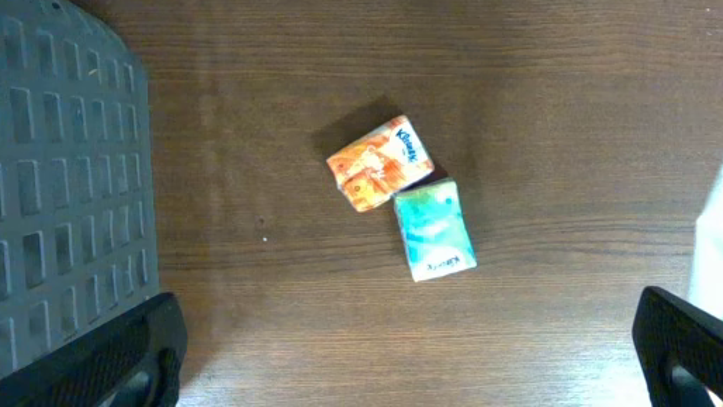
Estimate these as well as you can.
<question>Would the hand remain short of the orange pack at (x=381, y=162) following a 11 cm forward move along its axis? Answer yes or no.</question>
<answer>Yes.</answer>
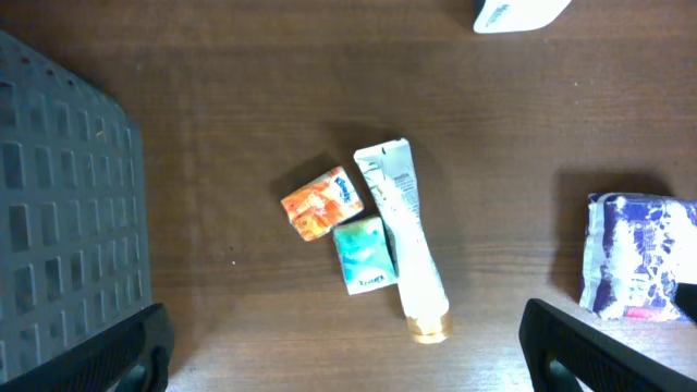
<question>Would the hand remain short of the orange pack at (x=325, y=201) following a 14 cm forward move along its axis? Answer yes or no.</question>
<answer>Yes.</answer>
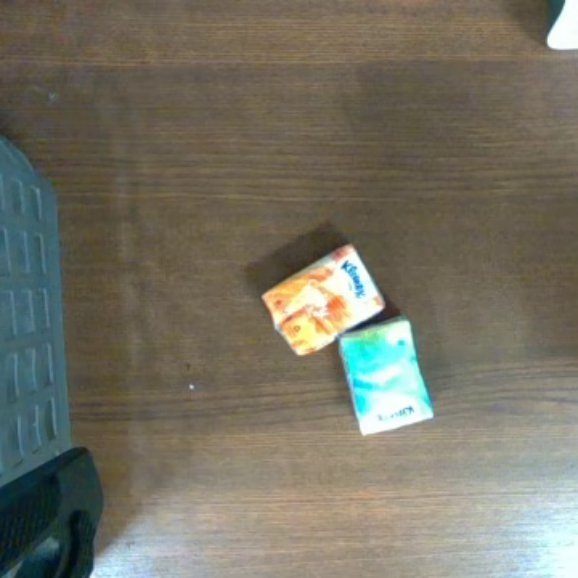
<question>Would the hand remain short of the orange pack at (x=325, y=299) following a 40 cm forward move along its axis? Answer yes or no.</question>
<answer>No.</answer>
